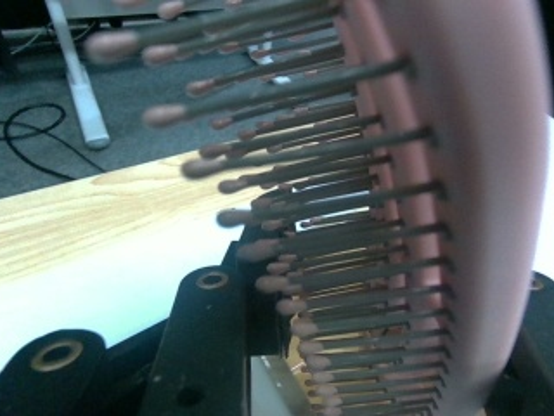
> Give the depth of the surface at (70, 115) relative to the camera. Give it in inches. Digits only.
53.8
> How far back from the lens is the brush at (473, 174), in inches? Digits only.
1.7
> Need the farther of the surface at (7, 309) and the surface at (160, 351) from the camera.
surface at (7, 309)
> quick check: the surface at (504, 383) or the surface at (165, 217) closer to cam?
surface at (504, 383)
> Which one is closer to the lens, the surface at (431, 347) or the surface at (161, 286), in this image?
surface at (431, 347)
> Next, the distance between the surface at (431, 347) and the brush at (473, 174). Give it in inches. Digits only.
1.4
